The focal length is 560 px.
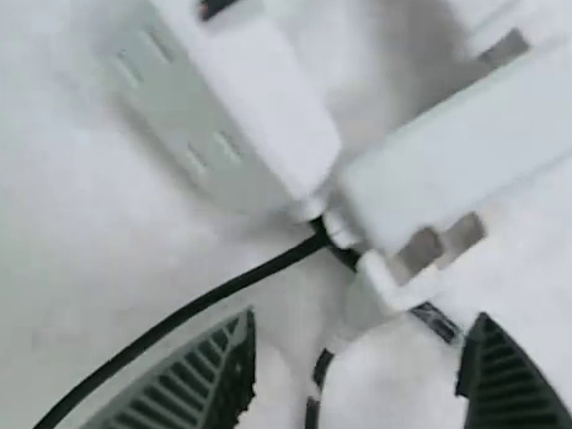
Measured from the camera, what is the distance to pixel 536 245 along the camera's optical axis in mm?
142

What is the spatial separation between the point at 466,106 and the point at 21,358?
138 mm

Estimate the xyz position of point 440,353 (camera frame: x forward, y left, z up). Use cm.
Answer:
(15.5, -4.3, -3.8)

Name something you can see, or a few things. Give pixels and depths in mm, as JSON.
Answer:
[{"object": "prongs", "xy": [437, 244], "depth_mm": 130}, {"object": "outlet block", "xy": [231, 95], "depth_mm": 114}]

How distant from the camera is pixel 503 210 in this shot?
0.134m

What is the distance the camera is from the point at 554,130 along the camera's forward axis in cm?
11.8

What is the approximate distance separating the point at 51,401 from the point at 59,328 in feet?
0.086

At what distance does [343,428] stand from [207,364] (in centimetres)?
7.3

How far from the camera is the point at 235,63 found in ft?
0.372

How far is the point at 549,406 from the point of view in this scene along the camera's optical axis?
93mm

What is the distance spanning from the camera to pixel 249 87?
11.5 centimetres

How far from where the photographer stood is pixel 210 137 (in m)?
0.123

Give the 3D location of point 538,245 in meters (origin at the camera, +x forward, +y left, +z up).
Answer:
(0.142, -0.063, -0.008)

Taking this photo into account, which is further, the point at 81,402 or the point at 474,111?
the point at 81,402

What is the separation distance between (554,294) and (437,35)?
75mm

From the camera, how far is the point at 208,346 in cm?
11.4

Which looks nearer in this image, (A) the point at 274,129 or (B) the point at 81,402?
(A) the point at 274,129
